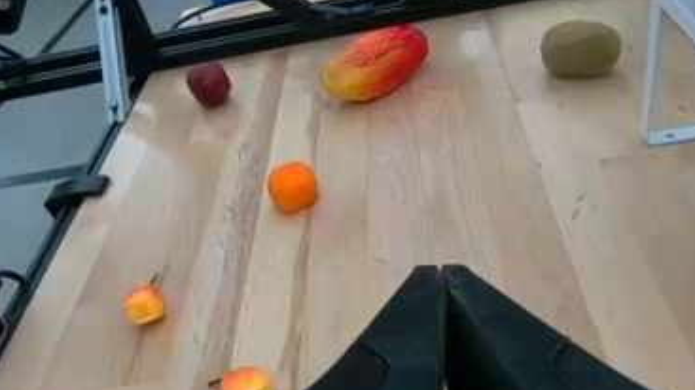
* **point <199, 230> camera range (m):** 0.522
* **closer one (point <589, 349>, point <46, 116>):** point <589, 349>
* **point <497, 55> z distance from camera (m):** 0.631
* **depth order point <389, 203> vs point <338, 12> - farther:** point <338, 12>
* **point <355, 55> z distance from camera (m):** 0.604
* **spatial distance point <389, 203> to point <355, 55> (m):** 0.184
